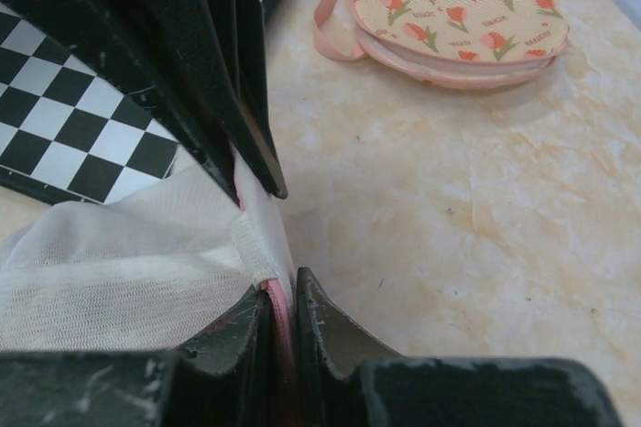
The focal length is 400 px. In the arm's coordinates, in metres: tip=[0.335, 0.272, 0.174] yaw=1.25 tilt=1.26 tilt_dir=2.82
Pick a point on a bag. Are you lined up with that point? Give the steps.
Bag: pixel (461, 43)
Spot straight below the gripper: (287, 277)
Offset right in the image ≈ 0.145 m
Offset up in the image ≈ 0.236 m
Image right, in the arm's axes = (cos(yaw), sin(yaw)) = (cos(1.25), sin(1.25)) = (0.315, 0.949)
Image up, in the arm's axes = (-sin(yaw), cos(yaw)) = (-0.949, 0.315)
Move = offset right · image right + offset up · image up = 0.145 · (0.315, 0.949) + 0.236 · (-0.949, 0.315) = (-0.178, 0.212) m
Goal = tip + move = (0.335, 0.272) + (-0.178, 0.212) = (0.157, 0.484) m
Distance to move = √((-0.178)² + 0.212²) = 0.277 m
Lined up (within 0.02 m)? 0.277 ≥ 0.02, so no
